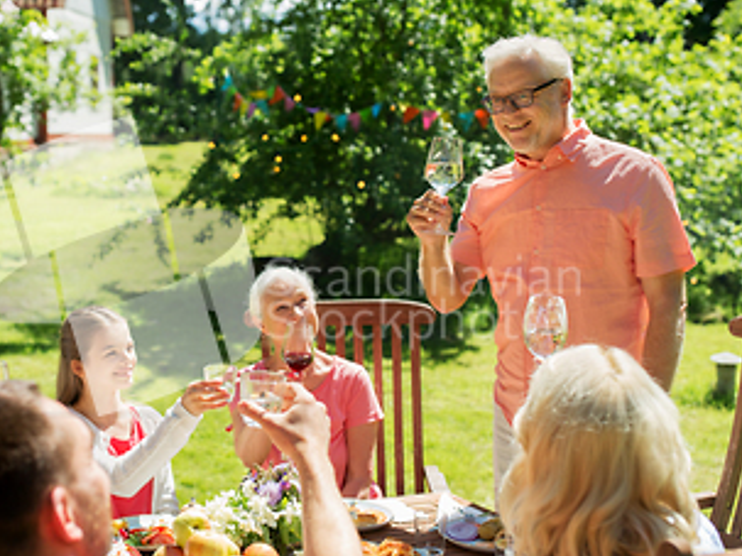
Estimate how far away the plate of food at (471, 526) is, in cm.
251.8
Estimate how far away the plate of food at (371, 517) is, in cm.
261.6
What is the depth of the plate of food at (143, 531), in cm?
258.4
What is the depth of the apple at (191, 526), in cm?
218.9
